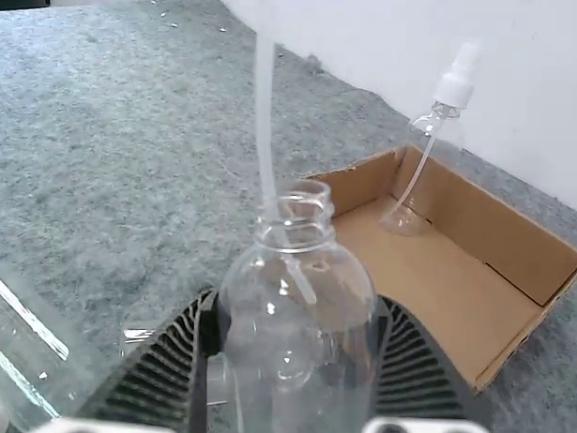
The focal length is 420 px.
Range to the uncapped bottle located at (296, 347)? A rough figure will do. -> 11 centimetres
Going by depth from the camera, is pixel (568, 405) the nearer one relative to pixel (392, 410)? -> no
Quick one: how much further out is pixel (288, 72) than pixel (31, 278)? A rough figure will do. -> 29 centimetres
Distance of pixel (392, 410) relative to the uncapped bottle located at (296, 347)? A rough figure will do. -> 3 centimetres
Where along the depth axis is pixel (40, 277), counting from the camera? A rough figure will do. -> 25 centimetres
